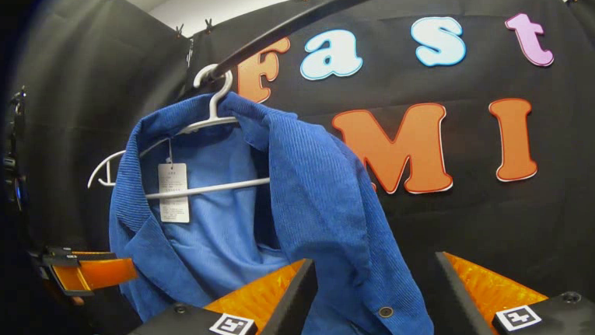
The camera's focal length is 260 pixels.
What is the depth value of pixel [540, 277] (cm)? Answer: Maybe 52.2 cm.
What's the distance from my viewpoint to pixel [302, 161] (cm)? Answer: About 29.9 cm from the camera.
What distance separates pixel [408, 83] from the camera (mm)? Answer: That's 746 mm.
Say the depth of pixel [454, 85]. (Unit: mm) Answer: Close to 680 mm.
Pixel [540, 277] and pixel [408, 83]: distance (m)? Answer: Around 1.020 m.
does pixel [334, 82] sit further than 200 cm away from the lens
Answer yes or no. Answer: no
